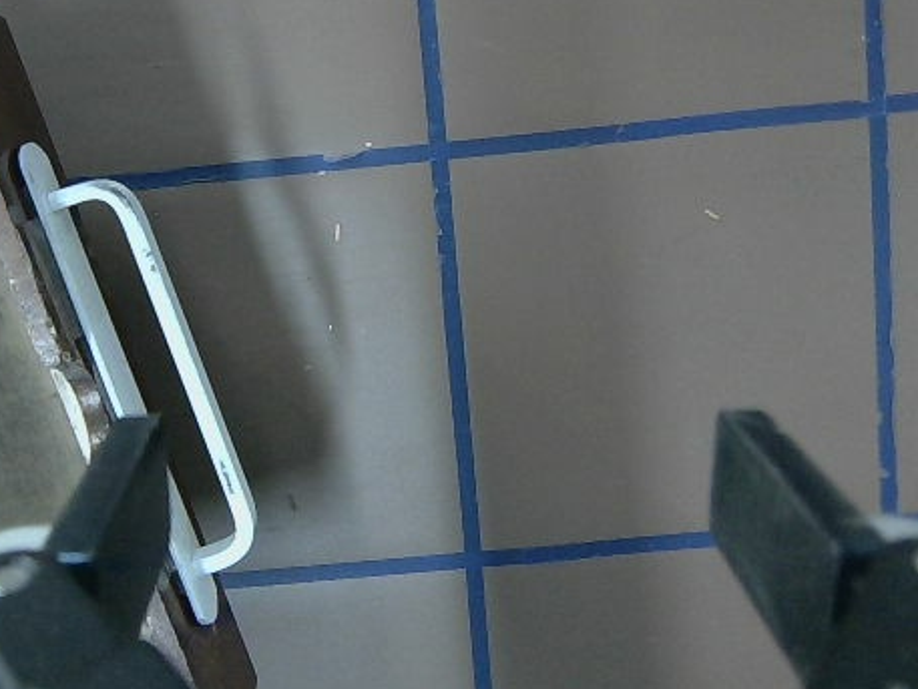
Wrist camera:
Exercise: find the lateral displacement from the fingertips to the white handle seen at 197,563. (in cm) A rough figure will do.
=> Left by 9 centimeters.
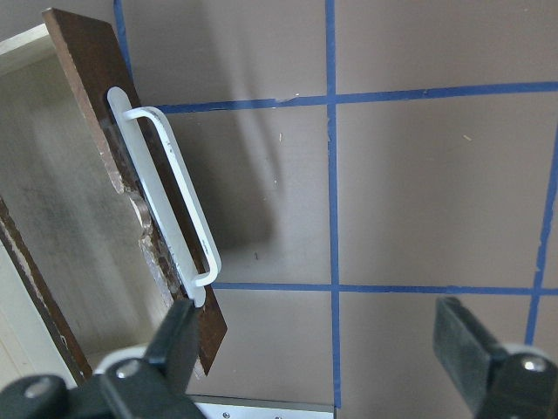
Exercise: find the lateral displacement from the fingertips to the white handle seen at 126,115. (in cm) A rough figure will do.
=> Left by 14 centimeters.
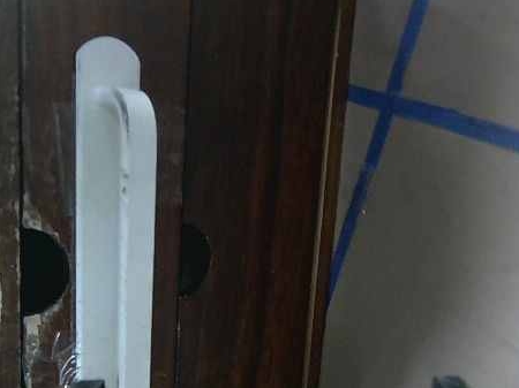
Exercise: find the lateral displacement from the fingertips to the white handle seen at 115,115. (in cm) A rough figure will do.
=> Left by 6 centimeters.
